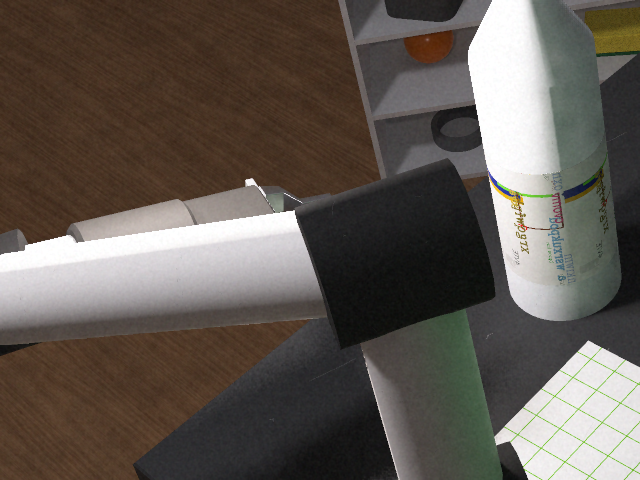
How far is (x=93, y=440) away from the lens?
2.61 metres

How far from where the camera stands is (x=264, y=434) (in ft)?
4.34

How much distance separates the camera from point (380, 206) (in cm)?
85.7

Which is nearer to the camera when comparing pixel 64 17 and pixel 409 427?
pixel 409 427

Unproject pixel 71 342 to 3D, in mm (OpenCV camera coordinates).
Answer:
(-393, 162, 2770)

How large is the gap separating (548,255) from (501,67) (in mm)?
174

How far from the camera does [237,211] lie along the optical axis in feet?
3.90

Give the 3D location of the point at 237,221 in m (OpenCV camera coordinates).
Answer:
(-0.045, -0.010, 0.953)

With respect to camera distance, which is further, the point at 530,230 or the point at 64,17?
the point at 64,17

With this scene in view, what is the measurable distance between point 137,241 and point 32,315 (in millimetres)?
100

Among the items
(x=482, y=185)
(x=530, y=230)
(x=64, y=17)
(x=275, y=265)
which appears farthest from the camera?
(x=64, y=17)

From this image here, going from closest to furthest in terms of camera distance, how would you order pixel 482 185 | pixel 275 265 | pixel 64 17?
pixel 275 265, pixel 482 185, pixel 64 17

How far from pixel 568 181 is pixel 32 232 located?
185.5 centimetres

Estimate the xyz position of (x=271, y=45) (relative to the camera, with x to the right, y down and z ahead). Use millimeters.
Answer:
(-89, -356, 3211)

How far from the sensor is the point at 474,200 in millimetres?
1456

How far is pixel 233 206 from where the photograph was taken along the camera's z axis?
1194mm

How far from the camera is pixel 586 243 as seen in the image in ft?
4.23

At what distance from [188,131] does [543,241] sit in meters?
1.85

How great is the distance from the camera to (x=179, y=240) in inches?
38.17

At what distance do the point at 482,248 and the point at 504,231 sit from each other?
46.1 cm

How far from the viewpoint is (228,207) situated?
1193 mm

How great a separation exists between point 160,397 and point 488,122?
150.1 centimetres

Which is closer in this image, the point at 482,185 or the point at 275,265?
the point at 275,265
